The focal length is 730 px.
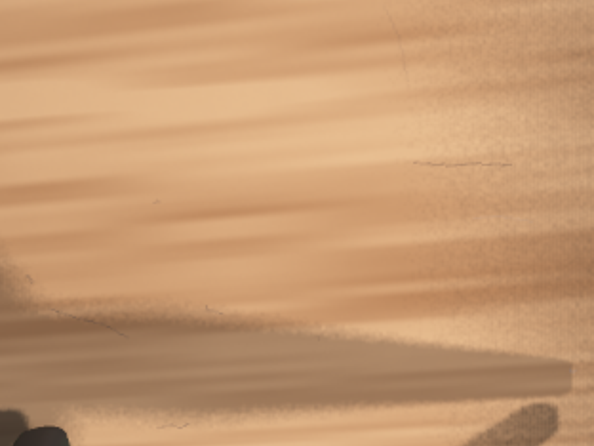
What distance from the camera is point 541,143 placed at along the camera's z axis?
0.100m

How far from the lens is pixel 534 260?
0.352 ft

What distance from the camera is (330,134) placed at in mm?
104

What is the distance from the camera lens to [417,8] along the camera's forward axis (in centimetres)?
9.6

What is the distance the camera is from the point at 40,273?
0.118 meters

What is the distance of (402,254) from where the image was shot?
110 mm

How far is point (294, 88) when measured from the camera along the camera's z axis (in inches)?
4.01

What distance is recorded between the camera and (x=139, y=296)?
0.387 feet

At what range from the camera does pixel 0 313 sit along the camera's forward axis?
122mm
